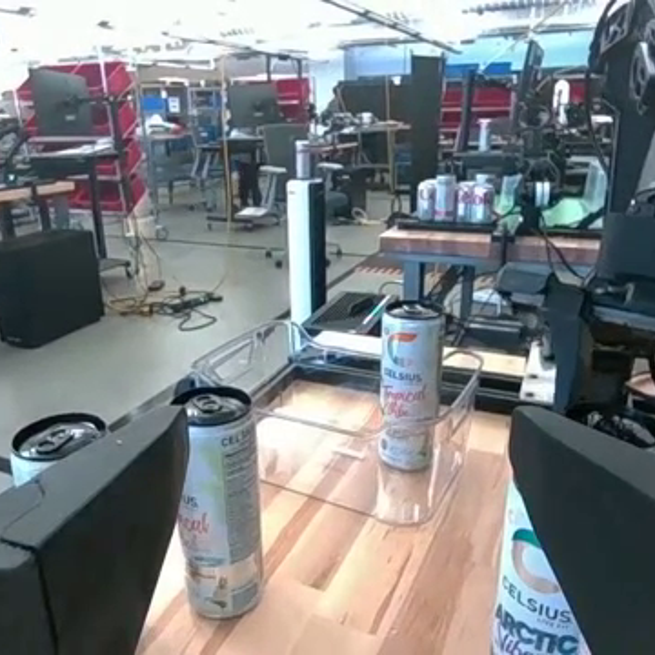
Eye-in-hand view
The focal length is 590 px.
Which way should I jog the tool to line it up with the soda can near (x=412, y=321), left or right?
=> Hmm, right.
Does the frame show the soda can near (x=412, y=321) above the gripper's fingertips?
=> Yes.
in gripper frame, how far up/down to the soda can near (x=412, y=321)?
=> You'd move 10.4cm down.
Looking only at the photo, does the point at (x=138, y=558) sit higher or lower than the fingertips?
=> The point at (x=138, y=558) is lower in the photo.
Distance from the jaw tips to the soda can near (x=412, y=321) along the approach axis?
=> 37.1cm along the approach axis.
